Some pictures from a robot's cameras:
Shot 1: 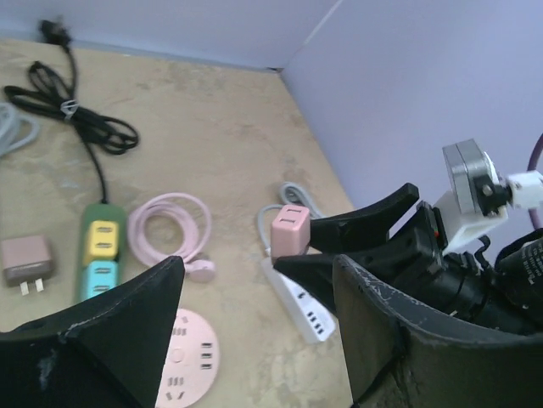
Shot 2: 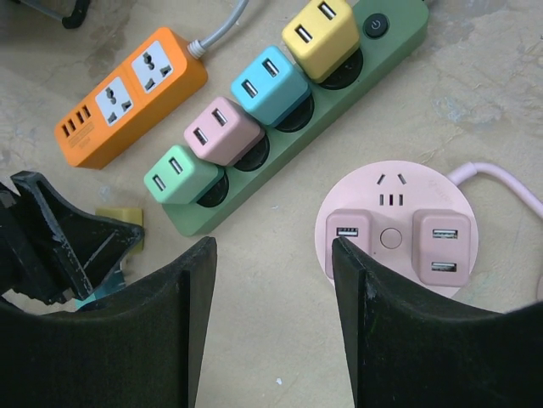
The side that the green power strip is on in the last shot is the right.
